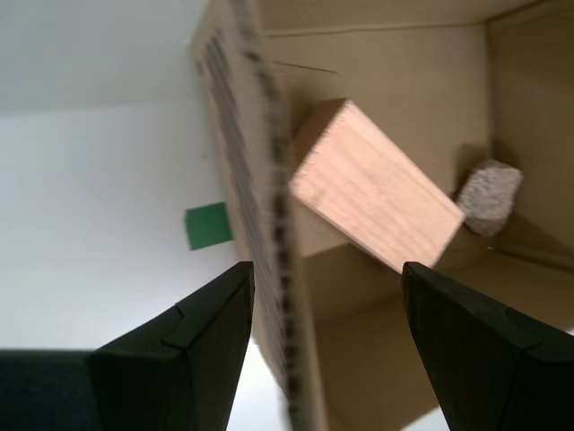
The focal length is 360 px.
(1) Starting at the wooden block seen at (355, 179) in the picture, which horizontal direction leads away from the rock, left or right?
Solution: left
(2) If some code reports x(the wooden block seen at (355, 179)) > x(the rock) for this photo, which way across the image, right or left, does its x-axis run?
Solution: left
